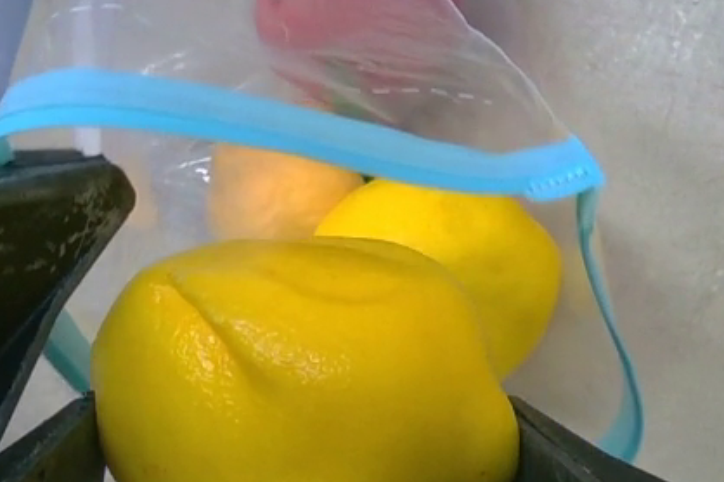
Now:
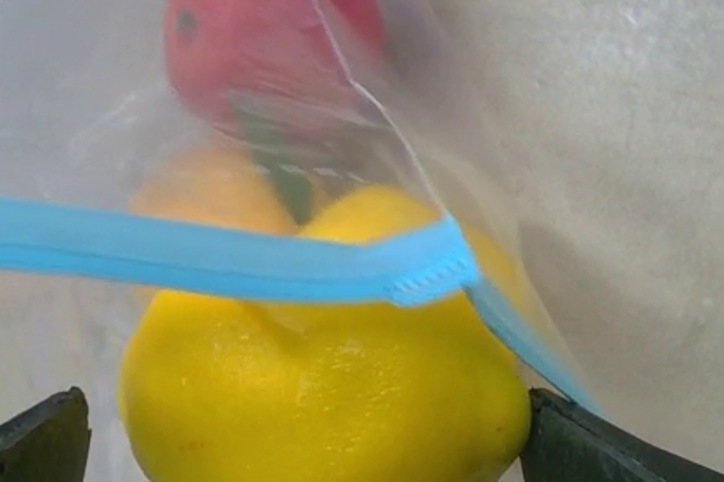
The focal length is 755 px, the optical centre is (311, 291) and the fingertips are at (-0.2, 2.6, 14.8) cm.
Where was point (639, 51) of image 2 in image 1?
[685, 45]
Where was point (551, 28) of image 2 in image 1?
[606, 16]
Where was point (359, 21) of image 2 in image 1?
out of view
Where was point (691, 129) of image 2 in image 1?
out of view
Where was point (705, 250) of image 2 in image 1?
out of view
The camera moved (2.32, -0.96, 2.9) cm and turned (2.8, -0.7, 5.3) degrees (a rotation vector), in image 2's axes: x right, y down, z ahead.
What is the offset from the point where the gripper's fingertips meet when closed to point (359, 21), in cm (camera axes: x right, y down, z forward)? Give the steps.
Match in image 1: out of view, so can't triangulate
Estimated depth ≈ 27.1 cm
Right of the camera = (x - centre x) × depth / focal length = (359 - 311) × 27.1 / 755 = 1.7 cm
Down from the camera = (y - centre y) × depth / focal length = (21 - 291) × 27.1 / 755 = -9.7 cm
Offset = (right, down, depth) - fingertips = (1.7, -9.7, 27.1) - (-0.2, 2.6, 14.8) = (1.9, -12.3, 12.3) cm
If I closed now, would that point be between the fingertips? no
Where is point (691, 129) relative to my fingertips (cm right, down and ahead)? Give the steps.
Match in image 1: out of view, so can't triangulate
Estimated depth ≈ 22.3 cm
Right of the camera = (x - centre x) × depth / focal length = (691 - 311) × 22.3 / 755 = 11.2 cm
Down from the camera = (y - centre y) × depth / focal length = (129 - 291) × 22.3 / 755 = -4.8 cm
Offset = (right, down, depth) - fingertips = (11.2, -4.8, 22.3) - (-0.2, 2.6, 14.8) = (11.4, -7.4, 7.5) cm
If I closed now, would that point be between the fingertips? no
